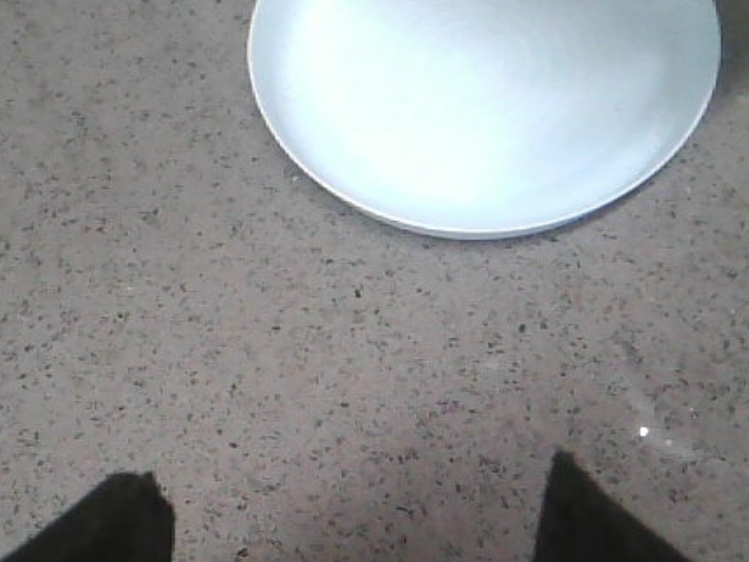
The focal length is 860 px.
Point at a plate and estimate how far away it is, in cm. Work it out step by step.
Position in the image: (483, 83)
Edges: (256, 99), (709, 99)
Apparent size = 709 - 256 = 453 px
Physical size ≈ 17.3 cm
Depth = focal length × physical size / apparent size = 860 × 17.3 / 453 = 32.8 cm
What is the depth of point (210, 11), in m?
0.386
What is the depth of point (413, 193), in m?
0.331
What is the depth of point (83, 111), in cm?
36.8
